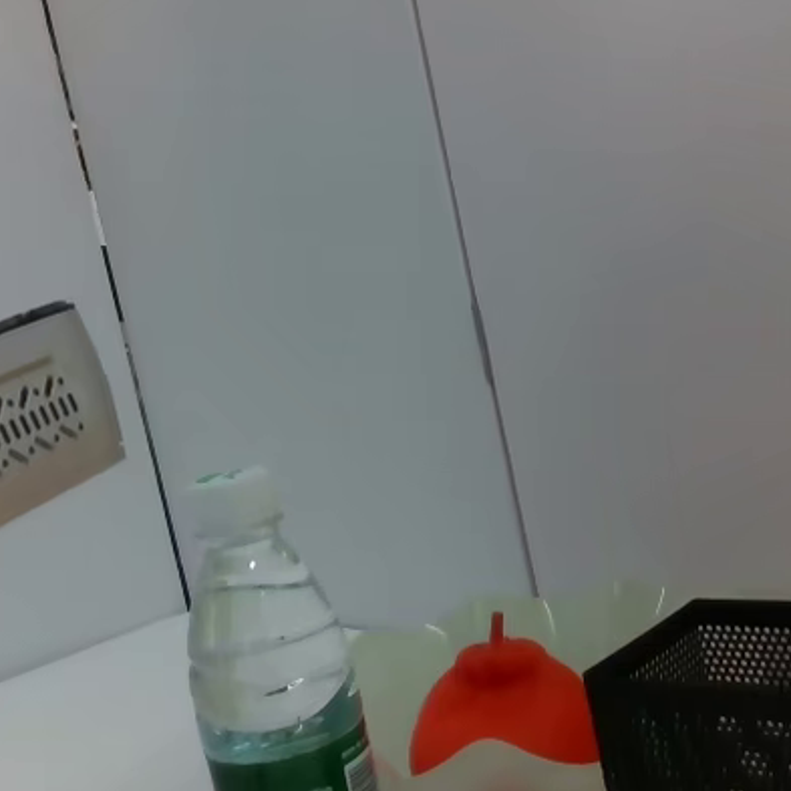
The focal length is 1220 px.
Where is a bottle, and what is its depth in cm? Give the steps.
Pixel: (278, 731)
Edge pixels: (194, 703), (353, 668)
Apparent size = √((353 - 194)² + (703 - 668)²) = 163 px
Physical size ≈ 5.8 cm
Depth = focal length × physical size / apparent size = 1220 × 5.8 / 163 = 43.4 cm
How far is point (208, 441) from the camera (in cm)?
94.9
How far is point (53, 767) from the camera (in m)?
0.712
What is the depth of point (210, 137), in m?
0.852
